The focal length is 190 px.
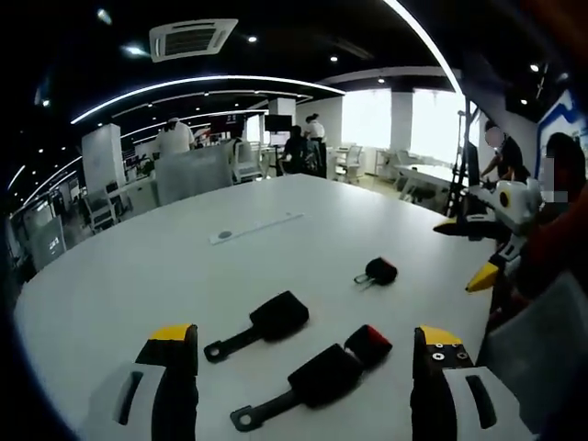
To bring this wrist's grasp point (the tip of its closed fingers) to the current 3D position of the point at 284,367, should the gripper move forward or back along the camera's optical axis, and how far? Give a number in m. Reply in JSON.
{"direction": "forward", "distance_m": 0.084}

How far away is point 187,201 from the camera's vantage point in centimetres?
82.2

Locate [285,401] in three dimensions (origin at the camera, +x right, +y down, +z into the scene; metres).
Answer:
(-0.021, 0.181, 0.155)

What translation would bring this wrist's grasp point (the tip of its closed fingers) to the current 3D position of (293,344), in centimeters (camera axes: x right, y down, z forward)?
(-1.8, 8.5, 11.4)

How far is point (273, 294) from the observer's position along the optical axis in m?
0.313

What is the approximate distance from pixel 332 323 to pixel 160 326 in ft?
0.919

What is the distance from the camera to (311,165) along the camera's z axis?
3.100 meters

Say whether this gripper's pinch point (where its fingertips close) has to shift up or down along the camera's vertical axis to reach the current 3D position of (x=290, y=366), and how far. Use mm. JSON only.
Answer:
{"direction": "down", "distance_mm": 101}

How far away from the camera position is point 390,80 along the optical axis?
308.8cm

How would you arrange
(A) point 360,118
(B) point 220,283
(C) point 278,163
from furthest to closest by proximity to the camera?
(A) point 360,118, (C) point 278,163, (B) point 220,283

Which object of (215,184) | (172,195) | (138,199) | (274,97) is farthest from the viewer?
(274,97)

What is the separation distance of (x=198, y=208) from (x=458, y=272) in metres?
0.892

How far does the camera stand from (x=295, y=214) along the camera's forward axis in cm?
60.8

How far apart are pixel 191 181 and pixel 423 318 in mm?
1150

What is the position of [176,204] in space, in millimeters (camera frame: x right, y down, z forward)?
(-622, -158, 795)

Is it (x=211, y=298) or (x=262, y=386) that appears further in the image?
(x=211, y=298)

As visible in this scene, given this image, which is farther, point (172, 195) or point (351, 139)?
point (351, 139)

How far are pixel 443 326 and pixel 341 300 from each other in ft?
0.587

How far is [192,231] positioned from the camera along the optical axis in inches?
20.63

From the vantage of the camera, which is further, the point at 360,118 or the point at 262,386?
the point at 360,118

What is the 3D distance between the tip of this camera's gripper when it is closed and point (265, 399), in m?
0.141

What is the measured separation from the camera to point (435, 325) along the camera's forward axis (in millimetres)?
229

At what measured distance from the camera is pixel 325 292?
0.315 metres

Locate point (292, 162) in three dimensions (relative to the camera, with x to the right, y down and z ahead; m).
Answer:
(-0.189, -1.214, 3.003)

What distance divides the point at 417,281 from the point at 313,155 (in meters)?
3.096

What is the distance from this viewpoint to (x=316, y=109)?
5166 millimetres

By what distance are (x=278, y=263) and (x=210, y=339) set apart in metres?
0.204
